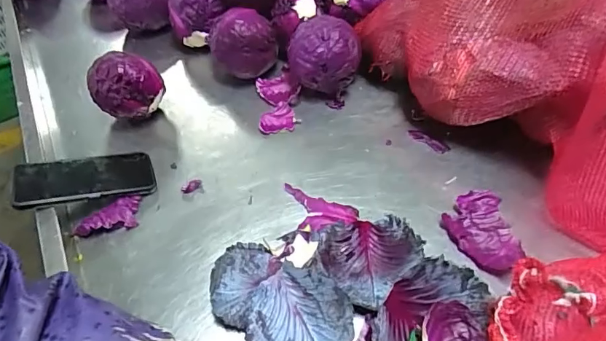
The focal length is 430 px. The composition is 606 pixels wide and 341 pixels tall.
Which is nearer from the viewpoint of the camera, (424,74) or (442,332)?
(442,332)

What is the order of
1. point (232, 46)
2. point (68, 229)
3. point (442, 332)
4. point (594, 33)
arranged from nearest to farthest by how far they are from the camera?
point (442, 332), point (594, 33), point (68, 229), point (232, 46)

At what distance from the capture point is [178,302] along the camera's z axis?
477 mm

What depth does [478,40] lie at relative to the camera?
55.3 cm

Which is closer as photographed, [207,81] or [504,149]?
[504,149]

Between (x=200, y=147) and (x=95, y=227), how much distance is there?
18.3cm

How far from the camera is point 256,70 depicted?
2.308ft

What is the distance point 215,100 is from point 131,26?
0.884ft

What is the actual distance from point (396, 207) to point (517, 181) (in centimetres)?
17.4

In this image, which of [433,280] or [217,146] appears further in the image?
[217,146]

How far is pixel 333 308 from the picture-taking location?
431 mm

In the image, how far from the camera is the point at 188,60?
2.648 feet

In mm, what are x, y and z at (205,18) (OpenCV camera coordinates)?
(-176, -272, 767)

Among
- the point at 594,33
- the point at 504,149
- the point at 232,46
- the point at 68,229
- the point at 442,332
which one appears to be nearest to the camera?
the point at 442,332

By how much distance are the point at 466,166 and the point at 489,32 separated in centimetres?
17.5

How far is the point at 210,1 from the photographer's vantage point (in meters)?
0.751

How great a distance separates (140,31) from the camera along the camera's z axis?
2.702 ft

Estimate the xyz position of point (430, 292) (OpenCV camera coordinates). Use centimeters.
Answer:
(12.9, 12.4, 44.0)

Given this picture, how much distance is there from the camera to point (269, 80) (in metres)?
0.719

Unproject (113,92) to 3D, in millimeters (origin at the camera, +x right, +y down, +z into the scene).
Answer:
(-272, -113, 614)

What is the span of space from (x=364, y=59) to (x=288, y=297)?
1.349ft

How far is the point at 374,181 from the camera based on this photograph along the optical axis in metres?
0.582

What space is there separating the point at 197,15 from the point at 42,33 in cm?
51.4
